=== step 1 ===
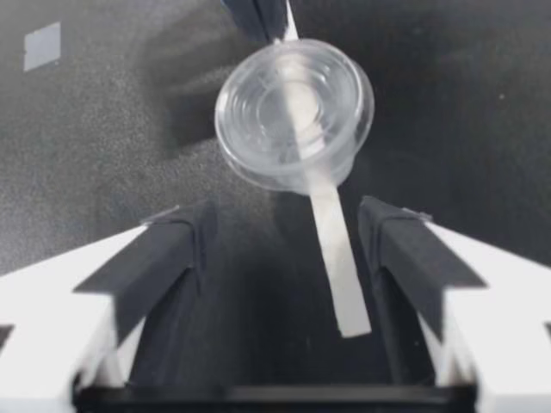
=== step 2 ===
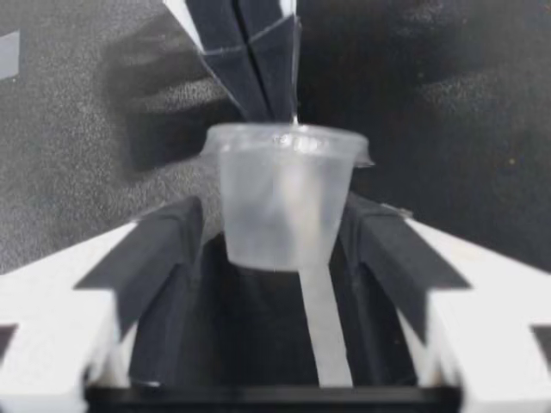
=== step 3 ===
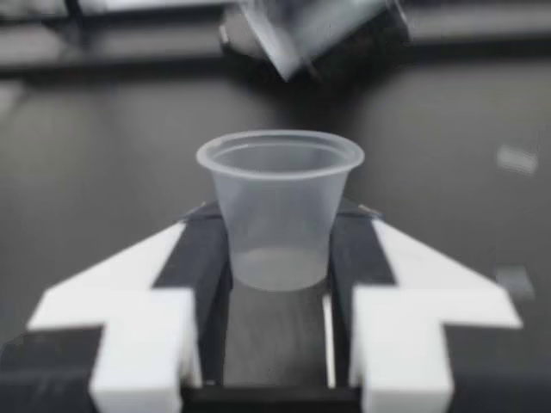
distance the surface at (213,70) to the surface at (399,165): 28 centimetres
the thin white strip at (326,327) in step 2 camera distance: 15 centimetres
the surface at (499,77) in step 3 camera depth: 54 centimetres
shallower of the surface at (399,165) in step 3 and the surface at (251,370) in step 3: the surface at (251,370) in step 3
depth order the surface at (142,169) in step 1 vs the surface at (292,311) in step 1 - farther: the surface at (142,169) in step 1
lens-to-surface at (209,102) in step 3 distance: 55 centimetres
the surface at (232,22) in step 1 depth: 21 centimetres
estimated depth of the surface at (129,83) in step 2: 19 centimetres
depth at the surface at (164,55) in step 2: 19 centimetres
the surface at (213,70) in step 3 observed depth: 61 centimetres
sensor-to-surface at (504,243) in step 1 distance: 15 centimetres
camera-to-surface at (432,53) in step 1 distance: 18 centimetres
